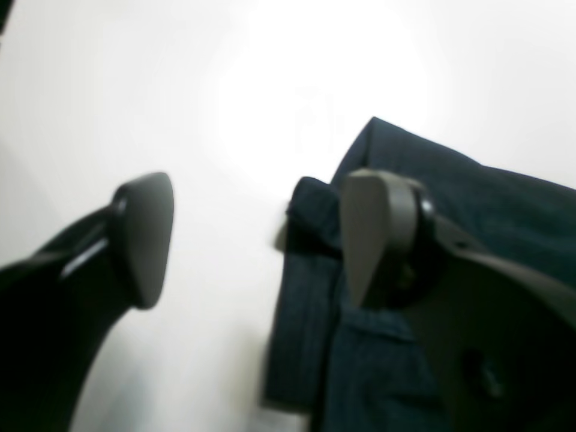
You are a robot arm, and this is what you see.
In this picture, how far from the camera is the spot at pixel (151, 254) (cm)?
About 9.0 centimetres
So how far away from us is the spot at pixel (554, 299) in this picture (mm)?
About 56 millimetres
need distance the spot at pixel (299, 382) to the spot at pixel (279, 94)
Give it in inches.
About 7.2 inches
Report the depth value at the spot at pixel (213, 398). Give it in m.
About 0.183 metres
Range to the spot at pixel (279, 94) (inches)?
About 9.0 inches
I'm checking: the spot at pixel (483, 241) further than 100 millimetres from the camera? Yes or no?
Yes
